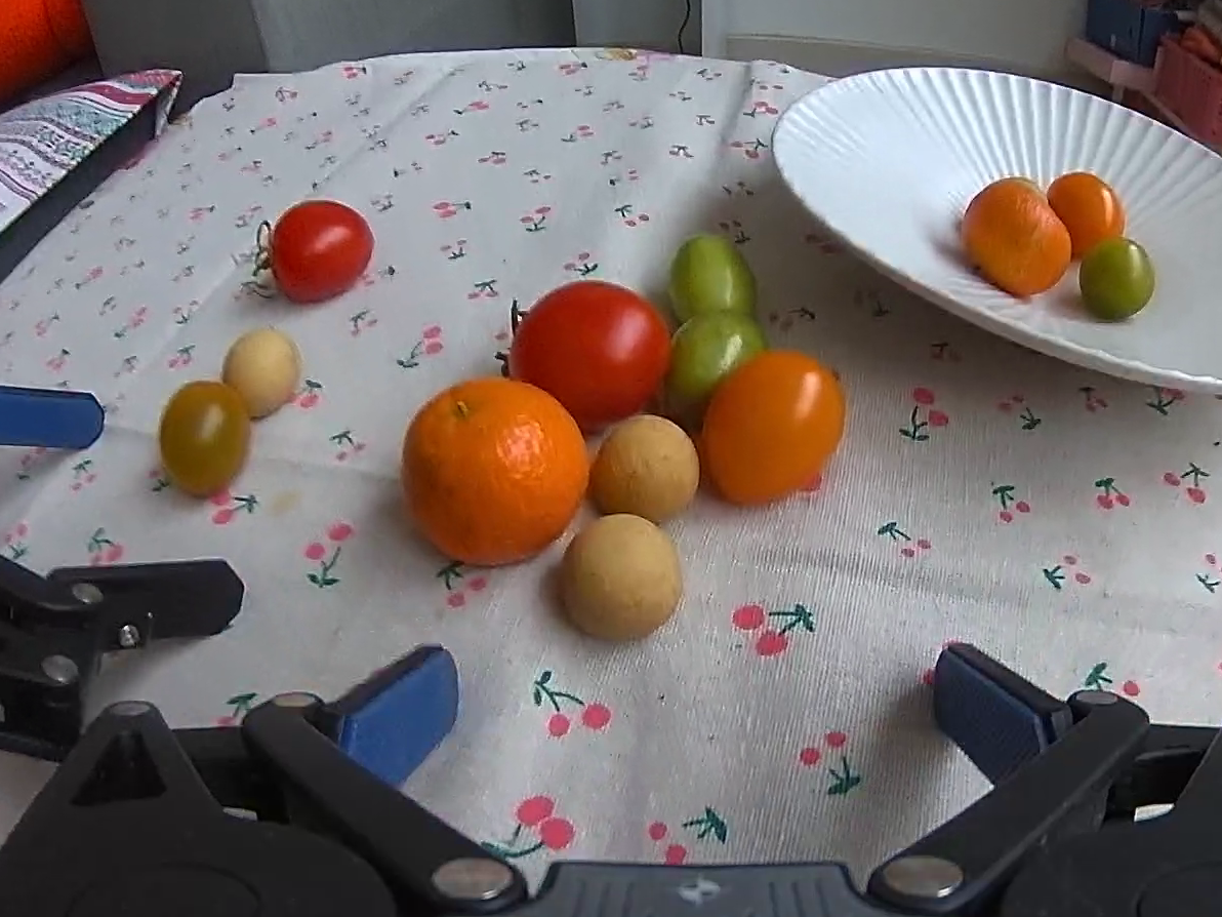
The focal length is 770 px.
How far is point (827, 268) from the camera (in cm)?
25.4
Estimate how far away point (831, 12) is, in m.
1.13
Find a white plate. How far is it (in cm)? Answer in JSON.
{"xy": [887, 154], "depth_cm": 26.2}
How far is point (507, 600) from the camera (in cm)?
16.6
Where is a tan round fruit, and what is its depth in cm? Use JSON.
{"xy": [619, 566], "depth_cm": 15.5}
